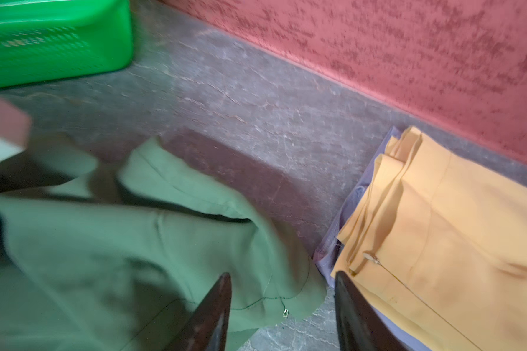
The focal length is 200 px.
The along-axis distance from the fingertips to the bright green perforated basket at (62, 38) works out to 236 mm.
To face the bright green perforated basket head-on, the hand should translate 284 mm left and 119 mm up.
